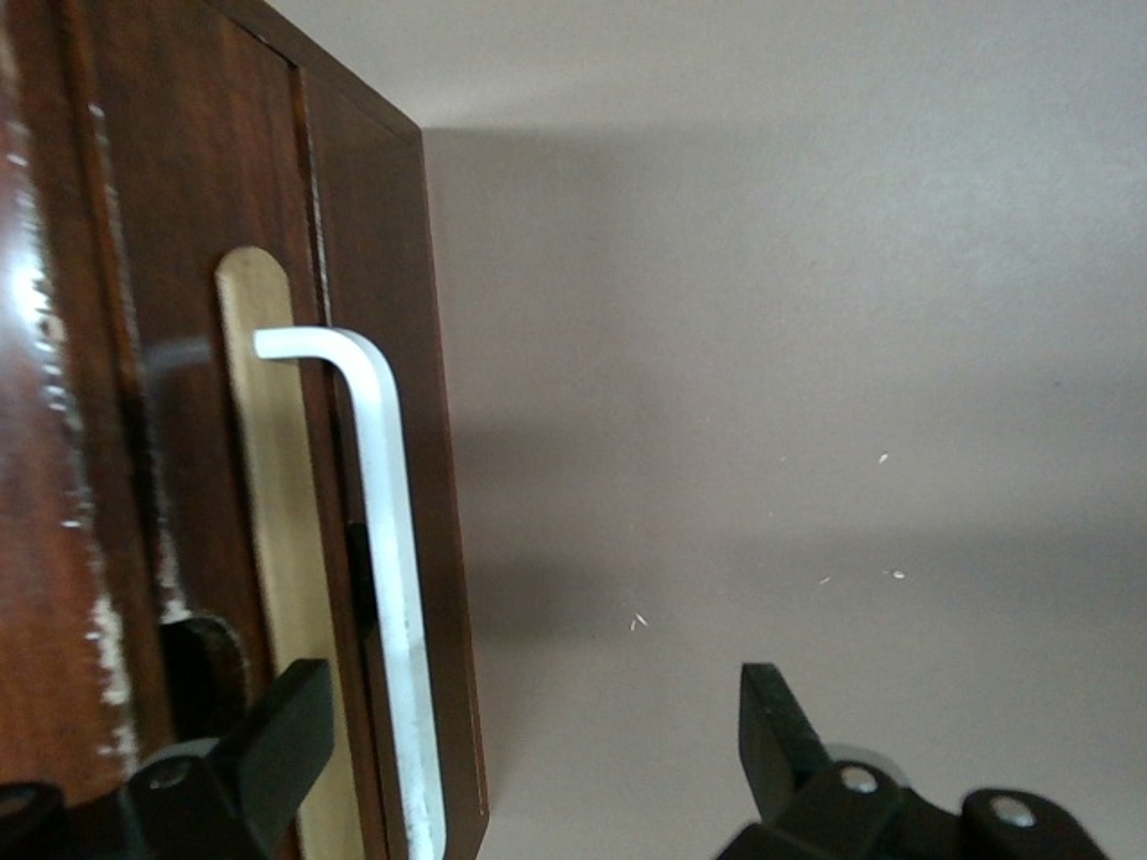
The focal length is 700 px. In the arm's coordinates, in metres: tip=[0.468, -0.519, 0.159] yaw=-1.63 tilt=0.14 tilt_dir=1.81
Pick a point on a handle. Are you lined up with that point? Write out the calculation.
Handle: pixel (348, 350)
Where the gripper would land: (603, 522)
Gap right in the picture ≈ -0.046 m
Gap up in the picture ≈ 0.083 m
Picture right, in the arm's axes = (cos(yaw), sin(yaw)) = (cos(-1.63), sin(-1.63)) = (-0.059, -0.998)
Picture up, in the arm's axes = (-sin(yaw), cos(yaw)) = (0.998, -0.059)
Move = gap right · picture right + gap up · picture up = -0.046 · (-0.059, -0.998) + 0.083 · (0.998, -0.059) = (0.086, 0.041) m
New position = tip + move = (0.468, -0.519) + (0.086, 0.041) = (0.554, -0.478) m
Length of the move = √(0.086² + 0.041²) = 0.095 m
Lined up (within 0.02 m)? 0.095 ≥ 0.02, so no
